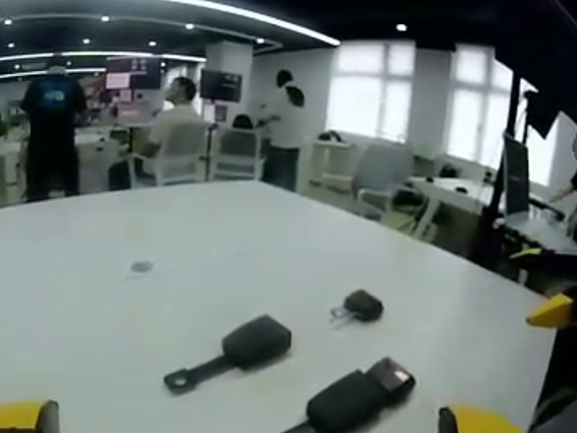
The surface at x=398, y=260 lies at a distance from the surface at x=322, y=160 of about 12.3 ft.
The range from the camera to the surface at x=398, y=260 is 2.4 ft.
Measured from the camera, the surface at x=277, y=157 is 13.9 ft away.
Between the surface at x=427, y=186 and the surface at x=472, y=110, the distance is 7.9 ft.
